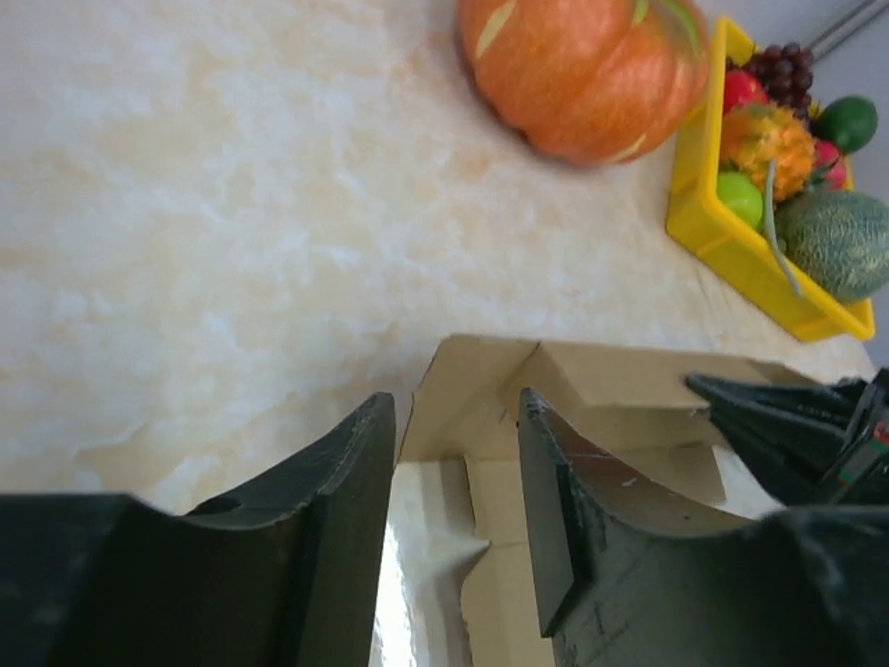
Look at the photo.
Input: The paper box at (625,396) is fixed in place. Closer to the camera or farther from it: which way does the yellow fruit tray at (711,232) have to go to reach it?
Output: Closer.
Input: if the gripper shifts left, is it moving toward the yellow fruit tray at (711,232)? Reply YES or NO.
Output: NO.
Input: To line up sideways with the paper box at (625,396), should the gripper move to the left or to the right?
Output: Right.
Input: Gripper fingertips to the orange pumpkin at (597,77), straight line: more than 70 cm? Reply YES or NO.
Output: NO.
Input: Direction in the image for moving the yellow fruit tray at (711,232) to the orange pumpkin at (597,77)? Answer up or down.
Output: Up.
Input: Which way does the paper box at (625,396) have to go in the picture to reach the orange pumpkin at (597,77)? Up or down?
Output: Up.
